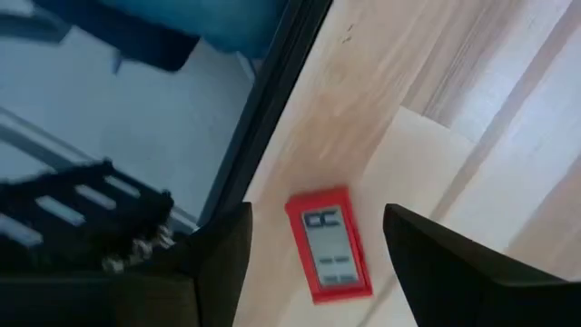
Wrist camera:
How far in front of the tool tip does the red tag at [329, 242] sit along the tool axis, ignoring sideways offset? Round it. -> To be level with the red tag at [329, 242], the gripper must still advance 0.04 m.
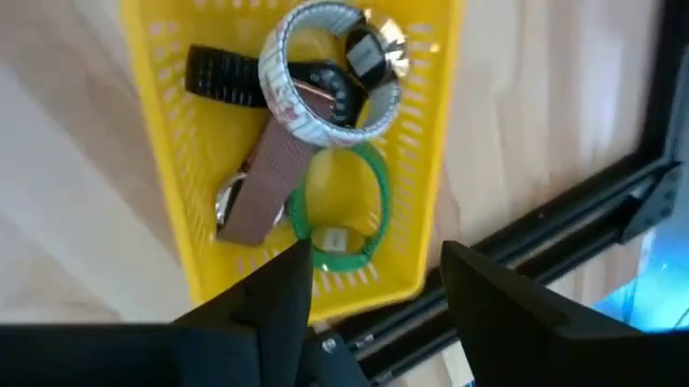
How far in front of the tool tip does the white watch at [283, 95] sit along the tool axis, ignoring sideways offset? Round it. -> To be level with the white watch at [283, 95], the gripper must still advance 0.04 m.
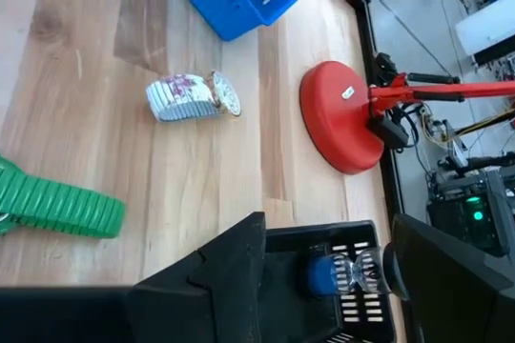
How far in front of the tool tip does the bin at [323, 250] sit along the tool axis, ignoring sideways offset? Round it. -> To be level with the bin at [323, 250], the gripper must still advance 0.15 m.
